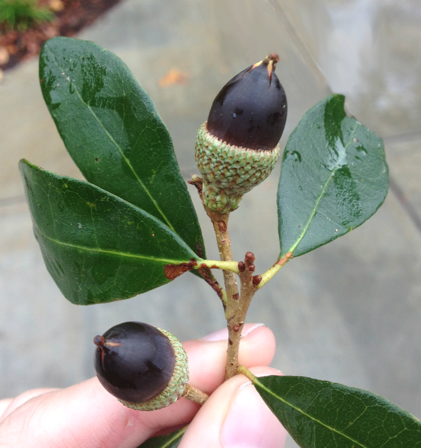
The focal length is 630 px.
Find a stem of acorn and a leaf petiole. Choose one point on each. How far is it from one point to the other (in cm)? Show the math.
Stem of acorn: pixel (231, 288), depth ≈ 13.0 cm
Leaf petiole: pixel (219, 265), depth ≈ 12.0 cm
Offset in the image plane ≈ 0.6 cm
Depth offset = 13.0 - 12.0 = 1.0 cm
Distance = √(offset in the image plane² + depth offset²) = √(0.6² + 1.0²) = 1.2 cm
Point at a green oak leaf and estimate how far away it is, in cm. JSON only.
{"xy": [116, 131], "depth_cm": 13.6}
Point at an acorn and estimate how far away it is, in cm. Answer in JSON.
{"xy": [241, 135], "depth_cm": 11.4}
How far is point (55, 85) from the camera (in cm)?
13.5
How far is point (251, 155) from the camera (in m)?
0.115
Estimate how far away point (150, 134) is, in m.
0.133
